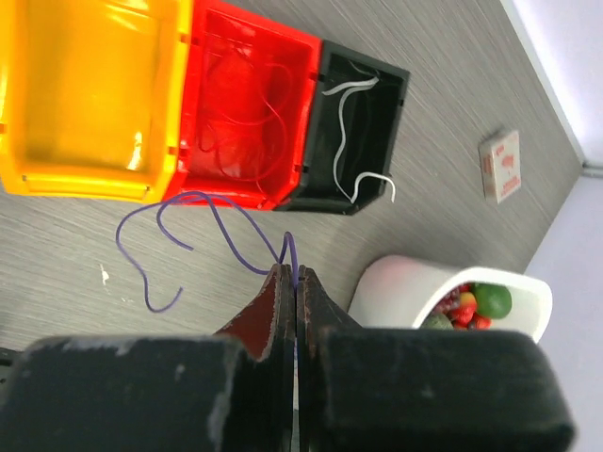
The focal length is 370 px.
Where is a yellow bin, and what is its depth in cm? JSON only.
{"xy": [92, 70], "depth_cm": 32.4}
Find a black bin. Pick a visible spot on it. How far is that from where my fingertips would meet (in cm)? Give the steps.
Where the fingertips would meet: at (294, 273), depth ≈ 14.9 cm
Black bin: at (373, 110), depth ≈ 44.6 cm
Ahead = object depth - fingertip depth = 44.6 - 14.9 = 29.7 cm
Right of the fingertips ≈ 8.9 cm
Down from the fingertips ≈ -16.0 cm
Straight-line distance = sqrt(ahead^2 + right^2 + down^2) = sqrt(29.7^2 + 8.9^2 + (-16.0)^2) = 34.9 cm
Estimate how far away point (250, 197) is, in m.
0.389
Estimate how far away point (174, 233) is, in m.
0.403
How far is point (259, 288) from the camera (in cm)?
48.0
